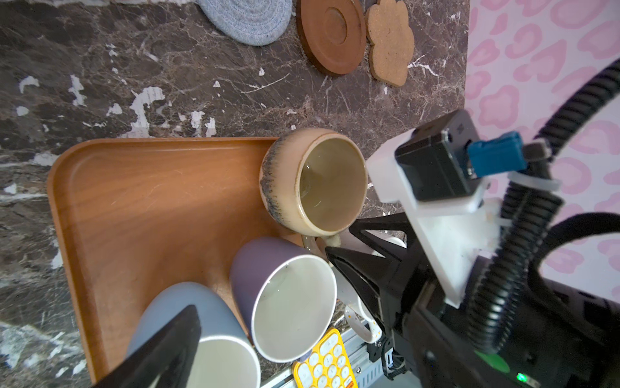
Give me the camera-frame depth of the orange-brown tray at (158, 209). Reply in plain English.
Along the camera's viewing axis, the orange-brown tray is 7.8 inches out.

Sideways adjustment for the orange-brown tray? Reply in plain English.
The left-right offset of the orange-brown tray with respect to the end effector is 5.1 inches left.

